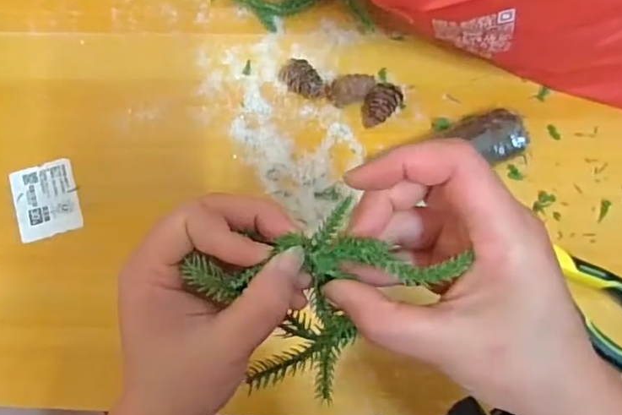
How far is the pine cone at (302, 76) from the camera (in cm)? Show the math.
Opposite edges: (279, 79), (323, 79)
True span ≈ 3.4 cm
Span in the image = 323 − 279 = 44 px
Focal length ≈ 550 px
Distance = focal length × true span / span in the image = 550 × 3.4 / 44 = 42.5 cm
